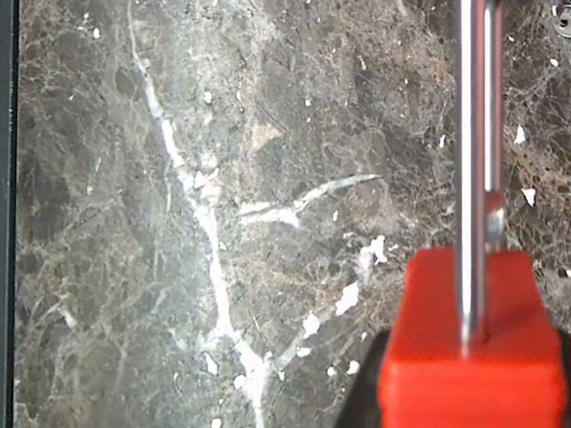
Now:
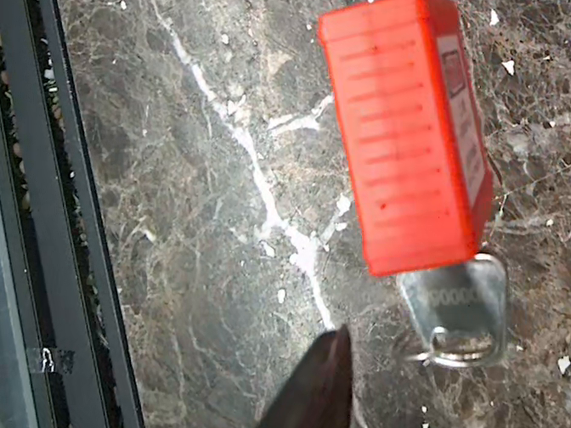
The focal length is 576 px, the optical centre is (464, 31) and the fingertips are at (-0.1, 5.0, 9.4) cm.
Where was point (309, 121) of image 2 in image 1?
[288, 215]
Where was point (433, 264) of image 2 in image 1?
out of view
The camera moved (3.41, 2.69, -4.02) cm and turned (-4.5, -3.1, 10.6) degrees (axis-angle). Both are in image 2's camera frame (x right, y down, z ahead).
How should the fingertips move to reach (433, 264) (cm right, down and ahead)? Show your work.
Match in image 1: out of view, so can't triangulate
Depth by eye ≈ 10.1 cm
Right of the camera ≈ -0.5 cm
Down from the camera ≈ 3.8 cm
Offset = (right, down, depth) - fingertips = (-0.5, 3.8, 10.1) - (-0.1, 5.0, 9.4) = (-0.4, -1.2, 0.7) cm
Is that point where the fingertips would close? maybe
